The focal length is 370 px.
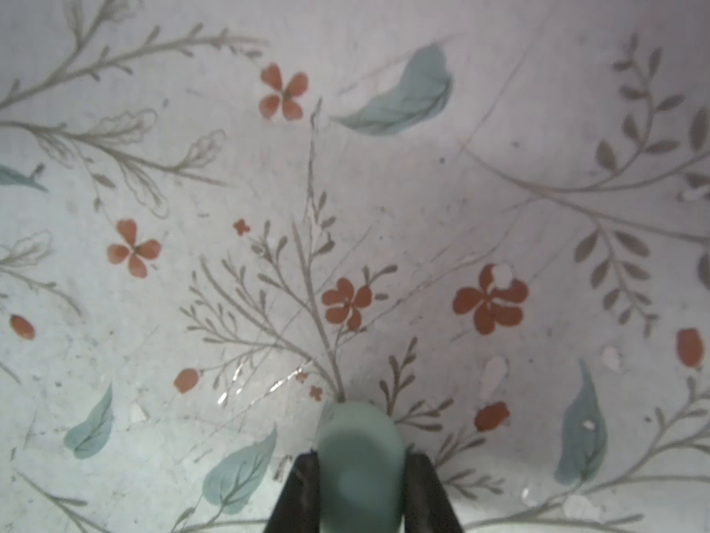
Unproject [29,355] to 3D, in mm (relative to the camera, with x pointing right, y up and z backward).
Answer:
(-96, -24, -111)

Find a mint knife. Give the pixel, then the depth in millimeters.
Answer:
[355,492], 88 millimeters

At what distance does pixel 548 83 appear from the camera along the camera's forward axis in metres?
0.084

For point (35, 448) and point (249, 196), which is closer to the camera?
point (249, 196)

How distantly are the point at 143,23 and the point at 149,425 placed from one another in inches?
3.98

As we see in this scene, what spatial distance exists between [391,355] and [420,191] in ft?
0.133

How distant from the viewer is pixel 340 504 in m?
0.087

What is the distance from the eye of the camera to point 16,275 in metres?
0.107

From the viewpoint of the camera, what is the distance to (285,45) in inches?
3.47

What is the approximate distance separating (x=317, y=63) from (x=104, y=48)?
0.053m

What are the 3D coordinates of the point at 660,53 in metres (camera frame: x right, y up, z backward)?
(0.067, 0.043, -0.080)

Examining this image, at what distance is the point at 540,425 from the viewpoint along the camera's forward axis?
0.098m

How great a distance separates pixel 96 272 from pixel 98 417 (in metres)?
0.042

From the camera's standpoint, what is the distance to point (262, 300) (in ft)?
0.330

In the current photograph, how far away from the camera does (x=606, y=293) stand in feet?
0.297

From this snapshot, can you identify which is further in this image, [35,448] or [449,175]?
[35,448]

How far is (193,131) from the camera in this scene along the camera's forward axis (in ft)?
0.309
